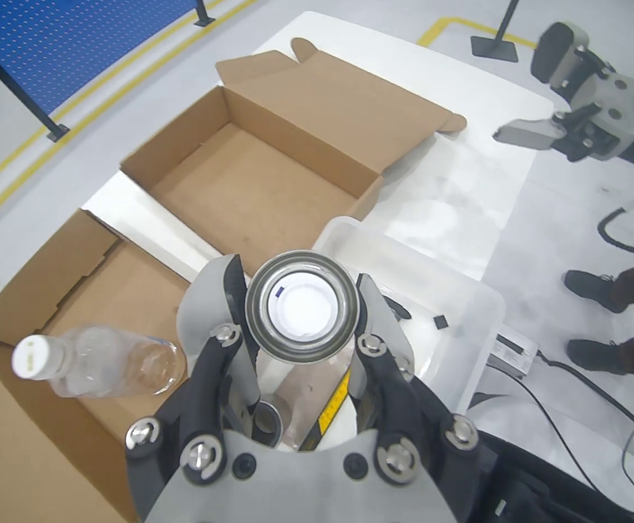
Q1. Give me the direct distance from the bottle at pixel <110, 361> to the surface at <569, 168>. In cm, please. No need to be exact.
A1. 193 cm.

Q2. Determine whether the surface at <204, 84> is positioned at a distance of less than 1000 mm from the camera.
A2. No.

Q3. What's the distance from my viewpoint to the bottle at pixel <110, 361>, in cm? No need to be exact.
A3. 20 cm.

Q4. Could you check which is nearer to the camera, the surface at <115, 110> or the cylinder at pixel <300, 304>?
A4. The cylinder at pixel <300, 304>.

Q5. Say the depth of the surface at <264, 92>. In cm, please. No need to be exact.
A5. 45 cm.

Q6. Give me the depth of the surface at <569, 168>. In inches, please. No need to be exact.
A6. 53 in.

